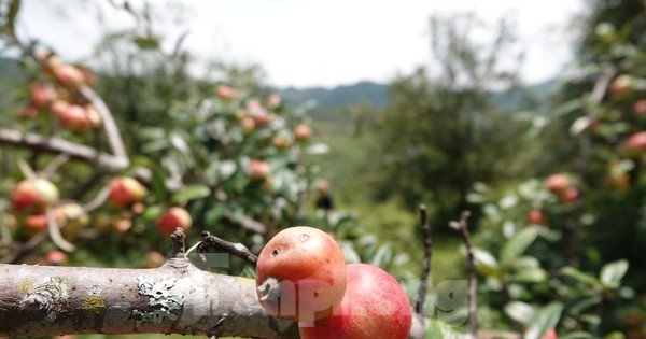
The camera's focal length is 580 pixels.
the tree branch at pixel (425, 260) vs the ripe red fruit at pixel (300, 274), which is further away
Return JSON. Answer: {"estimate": "tree branch"}
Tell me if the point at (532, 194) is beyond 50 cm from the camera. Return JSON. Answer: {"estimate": true}
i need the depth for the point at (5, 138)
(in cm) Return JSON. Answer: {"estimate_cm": 63.4}
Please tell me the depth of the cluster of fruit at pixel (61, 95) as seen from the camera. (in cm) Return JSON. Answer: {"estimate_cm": 79.0}
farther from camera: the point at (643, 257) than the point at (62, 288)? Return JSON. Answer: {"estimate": true}
